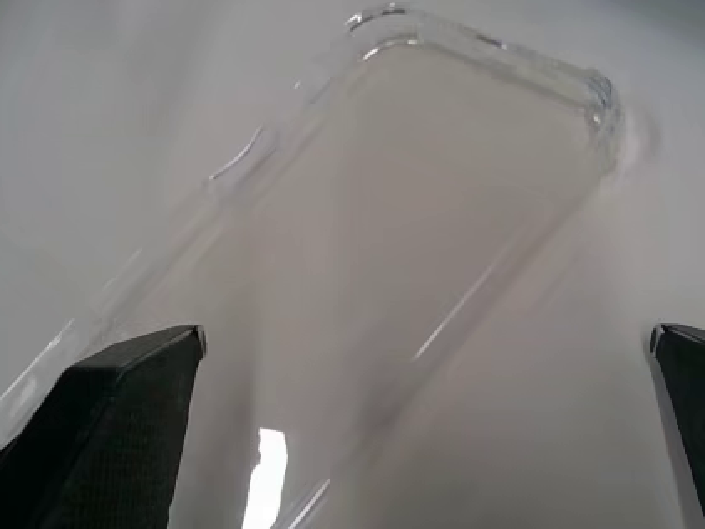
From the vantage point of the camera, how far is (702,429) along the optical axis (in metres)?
0.083

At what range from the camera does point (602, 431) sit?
0.098 metres

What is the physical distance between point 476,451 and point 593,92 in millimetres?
69

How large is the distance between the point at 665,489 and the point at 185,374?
0.070m

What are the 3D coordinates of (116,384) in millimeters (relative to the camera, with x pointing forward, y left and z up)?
(72, 25, -13)

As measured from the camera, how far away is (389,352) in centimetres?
11.6

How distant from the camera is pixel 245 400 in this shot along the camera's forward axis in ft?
0.399

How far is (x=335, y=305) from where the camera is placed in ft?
0.406

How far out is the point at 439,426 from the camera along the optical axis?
0.107 m

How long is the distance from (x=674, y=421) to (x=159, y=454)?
0.073 meters

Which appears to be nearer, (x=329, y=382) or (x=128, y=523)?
(x=128, y=523)

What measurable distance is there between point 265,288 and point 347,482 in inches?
1.65

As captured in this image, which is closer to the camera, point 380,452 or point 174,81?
point 380,452

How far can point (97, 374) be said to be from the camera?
7.4 cm

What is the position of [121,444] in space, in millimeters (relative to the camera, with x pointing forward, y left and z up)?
(71, 25, -19)

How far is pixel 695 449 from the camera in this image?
0.273 ft

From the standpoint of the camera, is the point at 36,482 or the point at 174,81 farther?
the point at 174,81

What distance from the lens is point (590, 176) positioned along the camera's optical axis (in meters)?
0.117

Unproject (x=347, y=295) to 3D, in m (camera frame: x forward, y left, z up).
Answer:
(0.124, 0.001, -0.006)

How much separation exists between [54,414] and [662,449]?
8.1 centimetres

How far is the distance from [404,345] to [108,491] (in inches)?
2.36

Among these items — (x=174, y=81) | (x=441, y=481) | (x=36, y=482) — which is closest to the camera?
(x=36, y=482)

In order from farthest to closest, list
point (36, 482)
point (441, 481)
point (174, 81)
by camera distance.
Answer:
point (174, 81), point (441, 481), point (36, 482)
